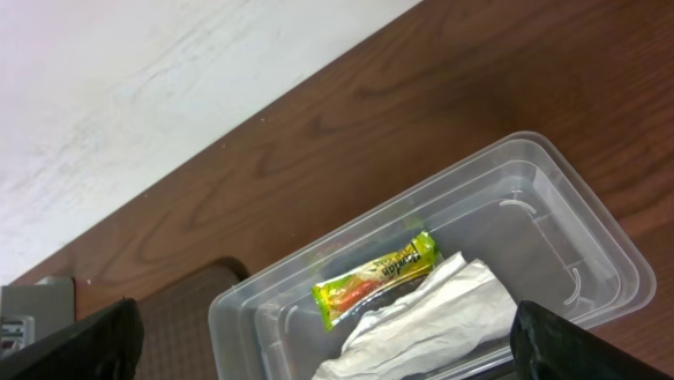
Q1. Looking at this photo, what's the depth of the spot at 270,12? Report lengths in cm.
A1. Somewhere near 42.3 cm.

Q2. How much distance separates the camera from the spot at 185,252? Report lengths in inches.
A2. Looks like 20.4 in.

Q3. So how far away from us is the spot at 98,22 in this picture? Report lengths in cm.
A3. Roughly 36.7 cm from the viewpoint.

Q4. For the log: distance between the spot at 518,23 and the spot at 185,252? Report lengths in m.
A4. Roughly 0.502 m.

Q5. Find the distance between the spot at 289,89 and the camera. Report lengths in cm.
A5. Roughly 52.7 cm.

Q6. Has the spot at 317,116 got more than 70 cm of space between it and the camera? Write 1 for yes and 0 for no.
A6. 0

